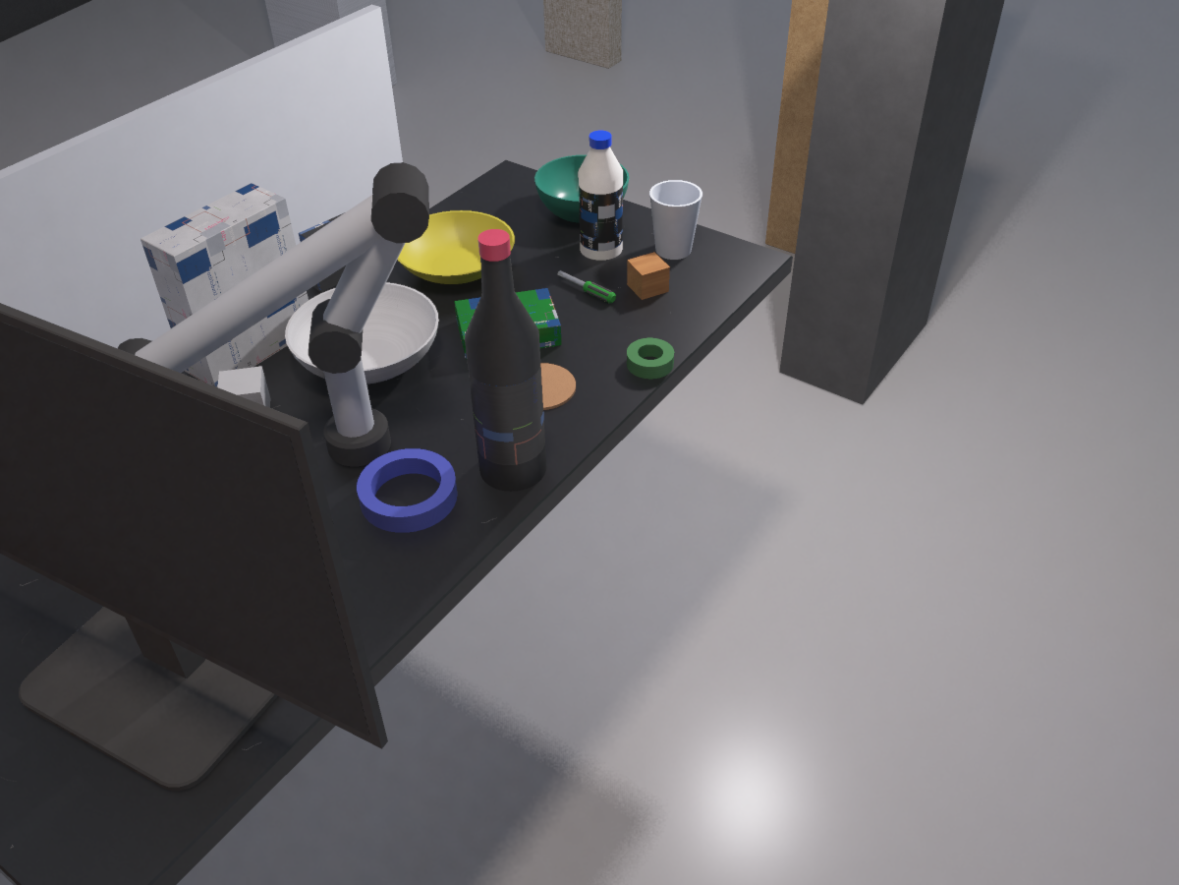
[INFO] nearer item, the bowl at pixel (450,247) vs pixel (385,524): Pixel (385,524)
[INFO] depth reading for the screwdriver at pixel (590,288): 146 centimetres
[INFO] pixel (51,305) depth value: 147 centimetres
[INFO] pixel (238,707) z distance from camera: 98 centimetres
